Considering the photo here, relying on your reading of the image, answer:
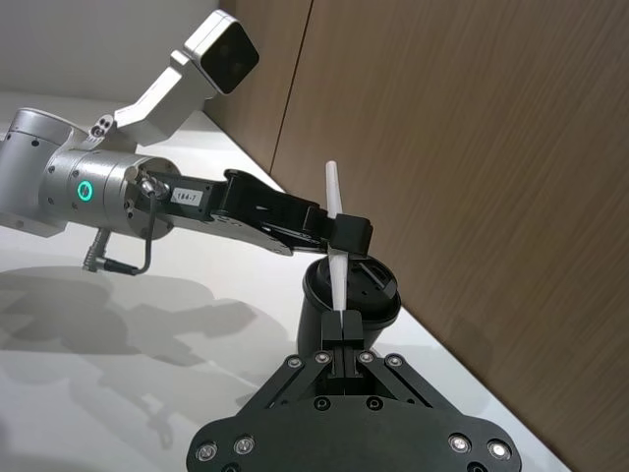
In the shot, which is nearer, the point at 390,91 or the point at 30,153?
the point at 30,153

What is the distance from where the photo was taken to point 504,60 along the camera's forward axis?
0.368 meters

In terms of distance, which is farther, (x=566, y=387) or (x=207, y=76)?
(x=566, y=387)

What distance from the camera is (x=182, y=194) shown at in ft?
0.790

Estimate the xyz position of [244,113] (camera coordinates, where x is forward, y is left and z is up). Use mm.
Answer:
(789, 147, 250)

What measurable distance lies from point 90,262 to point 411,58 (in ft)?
1.307

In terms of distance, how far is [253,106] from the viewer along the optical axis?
2.482 feet

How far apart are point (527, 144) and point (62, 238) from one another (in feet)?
1.629

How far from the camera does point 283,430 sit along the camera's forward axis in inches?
4.34

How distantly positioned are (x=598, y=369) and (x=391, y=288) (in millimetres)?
194

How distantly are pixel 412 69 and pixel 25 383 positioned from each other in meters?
0.485

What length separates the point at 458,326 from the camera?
444 millimetres

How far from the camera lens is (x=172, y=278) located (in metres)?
0.426

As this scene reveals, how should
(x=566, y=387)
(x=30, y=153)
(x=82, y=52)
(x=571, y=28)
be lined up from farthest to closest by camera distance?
(x=82, y=52) > (x=566, y=387) > (x=571, y=28) > (x=30, y=153)

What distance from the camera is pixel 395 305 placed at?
0.336 meters

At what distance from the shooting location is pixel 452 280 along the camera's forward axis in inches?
17.51

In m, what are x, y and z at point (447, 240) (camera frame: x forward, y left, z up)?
(0.443, -0.151, -0.005)

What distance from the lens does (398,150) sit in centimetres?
48.5

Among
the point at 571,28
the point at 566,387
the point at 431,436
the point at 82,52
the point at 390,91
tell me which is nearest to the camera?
the point at 431,436

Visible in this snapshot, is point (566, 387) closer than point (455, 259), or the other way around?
point (566, 387)

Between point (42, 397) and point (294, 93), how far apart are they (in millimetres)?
536

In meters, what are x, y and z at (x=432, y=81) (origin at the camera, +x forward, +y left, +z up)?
(0.434, -0.132, 0.175)

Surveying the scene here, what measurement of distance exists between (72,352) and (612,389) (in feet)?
1.517
